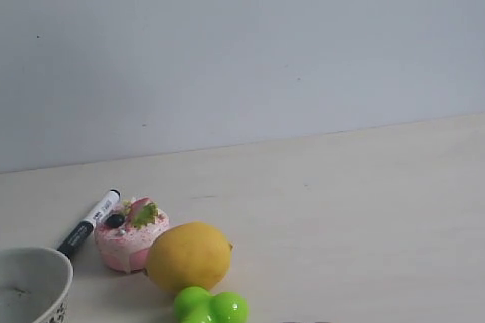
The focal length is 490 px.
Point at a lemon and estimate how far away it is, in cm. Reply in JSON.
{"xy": [189, 256], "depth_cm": 38.6}
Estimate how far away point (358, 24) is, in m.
0.614
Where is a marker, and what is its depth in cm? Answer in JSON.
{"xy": [77, 238], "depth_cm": 48.6}
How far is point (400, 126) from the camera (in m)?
0.689
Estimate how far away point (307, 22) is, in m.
0.604
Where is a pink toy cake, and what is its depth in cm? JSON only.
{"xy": [125, 236], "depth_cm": 43.6}
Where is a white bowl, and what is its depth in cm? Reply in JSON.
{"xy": [26, 281], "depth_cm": 40.7}
